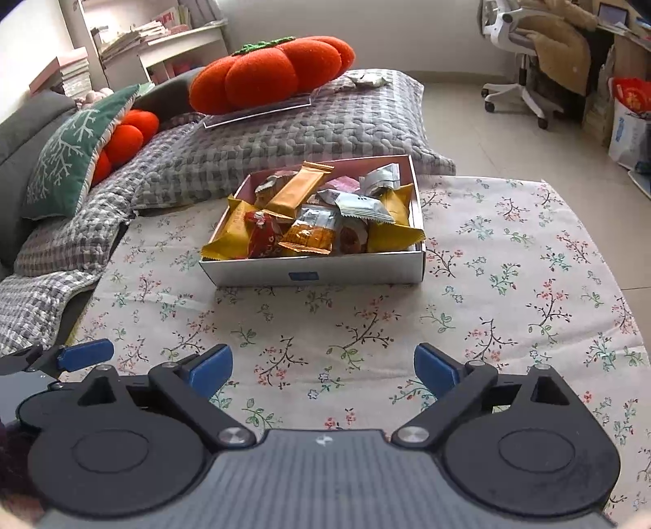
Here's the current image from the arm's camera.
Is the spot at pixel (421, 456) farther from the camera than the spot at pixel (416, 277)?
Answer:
No.
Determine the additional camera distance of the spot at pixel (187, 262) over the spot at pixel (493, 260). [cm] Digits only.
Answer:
10.0
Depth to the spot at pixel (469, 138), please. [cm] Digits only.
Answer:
114.6
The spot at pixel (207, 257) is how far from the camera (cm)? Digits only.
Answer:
33.8
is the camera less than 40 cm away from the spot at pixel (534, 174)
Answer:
No.
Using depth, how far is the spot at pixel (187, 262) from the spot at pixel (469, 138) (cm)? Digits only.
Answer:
128.3
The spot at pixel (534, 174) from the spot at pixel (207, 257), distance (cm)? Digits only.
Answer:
118.6
